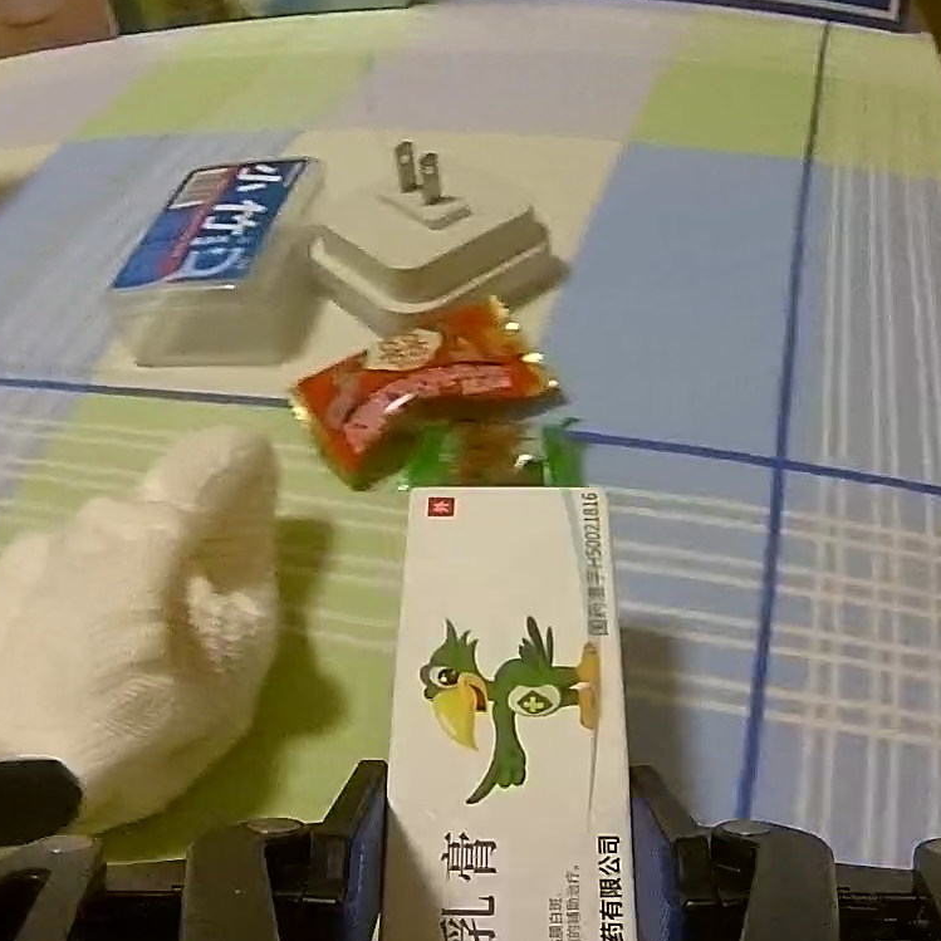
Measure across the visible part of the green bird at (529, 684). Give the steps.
Physical size ≈ 2.6 cm
Opposite edges: (439, 721), (596, 658)
Apparent size = √((596 - 439)² + (721 - 658)²) = 169 px
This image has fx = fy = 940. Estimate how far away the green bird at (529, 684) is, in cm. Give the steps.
Depth = focal length · physical size / apparent size = 940 · 2.6 / 169 = 14.5 cm
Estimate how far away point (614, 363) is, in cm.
27.6
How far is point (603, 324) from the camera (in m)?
0.29
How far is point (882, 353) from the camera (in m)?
0.27
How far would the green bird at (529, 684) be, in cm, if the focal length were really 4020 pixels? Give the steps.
Depth = focal length · physical size / apparent size = 4020 · 2.6 / 169 = 61.8 cm
